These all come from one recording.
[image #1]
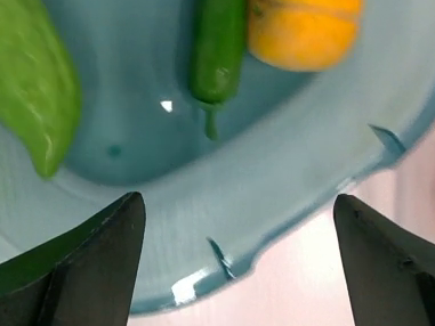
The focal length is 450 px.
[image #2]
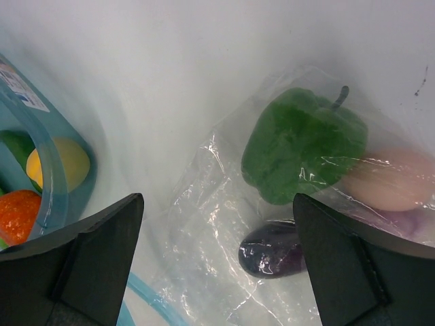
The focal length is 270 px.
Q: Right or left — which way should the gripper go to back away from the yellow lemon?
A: right
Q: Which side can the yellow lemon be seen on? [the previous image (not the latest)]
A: right
